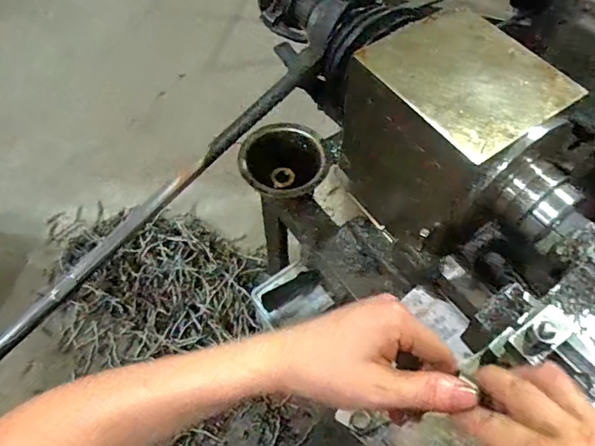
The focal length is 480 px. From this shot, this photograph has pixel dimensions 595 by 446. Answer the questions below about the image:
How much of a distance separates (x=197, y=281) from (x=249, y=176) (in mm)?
685

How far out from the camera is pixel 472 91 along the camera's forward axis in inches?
17.42

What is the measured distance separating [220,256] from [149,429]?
1080mm

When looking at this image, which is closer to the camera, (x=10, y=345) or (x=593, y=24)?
(x=10, y=345)

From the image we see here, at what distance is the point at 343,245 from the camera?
0.706 m

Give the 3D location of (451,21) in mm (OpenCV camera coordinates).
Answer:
(165, -216, 497)

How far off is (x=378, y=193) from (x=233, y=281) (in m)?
0.870

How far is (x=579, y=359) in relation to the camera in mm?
397

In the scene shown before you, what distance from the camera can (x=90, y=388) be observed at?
332 millimetres

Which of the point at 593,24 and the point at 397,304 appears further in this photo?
the point at 593,24

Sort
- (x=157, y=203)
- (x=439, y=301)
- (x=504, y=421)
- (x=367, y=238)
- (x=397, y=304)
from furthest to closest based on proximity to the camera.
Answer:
(x=367, y=238) > (x=439, y=301) > (x=157, y=203) > (x=397, y=304) > (x=504, y=421)

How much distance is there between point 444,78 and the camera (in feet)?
1.484

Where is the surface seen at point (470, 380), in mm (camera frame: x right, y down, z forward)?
(105, 94, 293)

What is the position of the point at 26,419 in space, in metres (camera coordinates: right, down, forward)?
(-0.172, 0.124, 0.325)

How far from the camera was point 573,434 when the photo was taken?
230mm

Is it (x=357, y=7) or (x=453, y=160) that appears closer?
(x=453, y=160)

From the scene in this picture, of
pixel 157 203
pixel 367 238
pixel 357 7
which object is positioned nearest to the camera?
pixel 157 203

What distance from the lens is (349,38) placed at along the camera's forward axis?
52.1 centimetres

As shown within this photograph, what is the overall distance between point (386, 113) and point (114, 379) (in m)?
0.326

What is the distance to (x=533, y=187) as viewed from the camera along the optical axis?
44.3 centimetres

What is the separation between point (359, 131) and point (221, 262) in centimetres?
90.9

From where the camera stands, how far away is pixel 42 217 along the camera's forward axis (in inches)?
89.72

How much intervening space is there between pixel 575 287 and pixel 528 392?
232 mm
